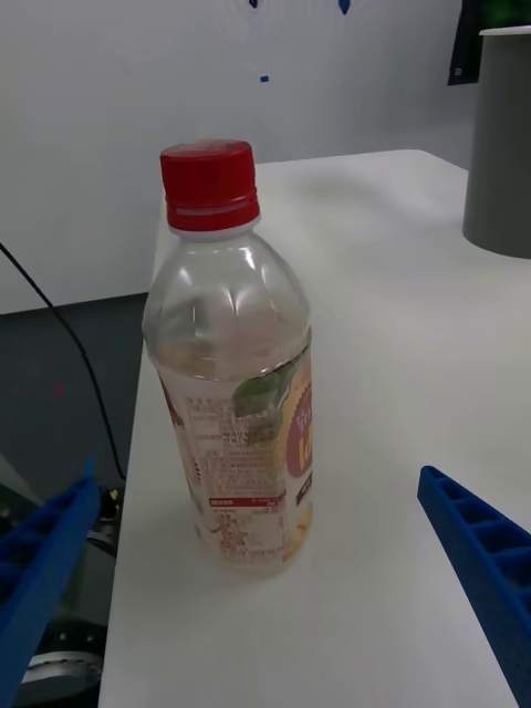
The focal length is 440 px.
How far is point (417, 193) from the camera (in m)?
0.76
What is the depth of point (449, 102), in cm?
180.4
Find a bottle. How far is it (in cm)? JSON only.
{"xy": [227, 335], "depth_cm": 15.0}
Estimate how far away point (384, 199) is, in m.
0.74
